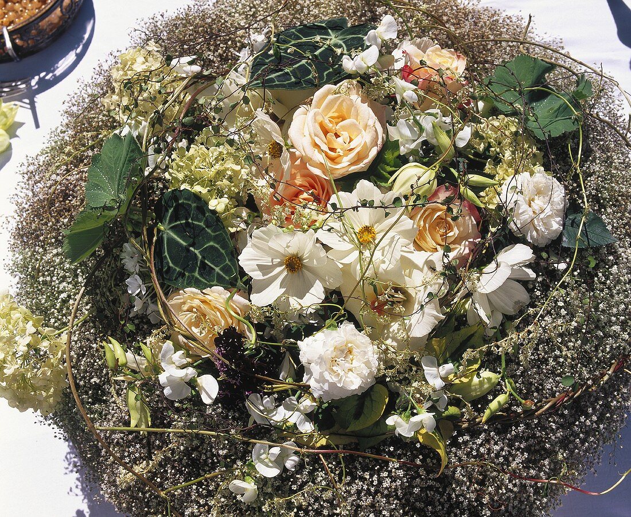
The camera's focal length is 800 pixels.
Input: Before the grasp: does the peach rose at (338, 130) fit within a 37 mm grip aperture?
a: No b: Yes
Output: a
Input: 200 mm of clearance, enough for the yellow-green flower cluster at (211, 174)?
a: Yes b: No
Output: a
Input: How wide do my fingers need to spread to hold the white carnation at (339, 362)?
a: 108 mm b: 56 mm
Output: b
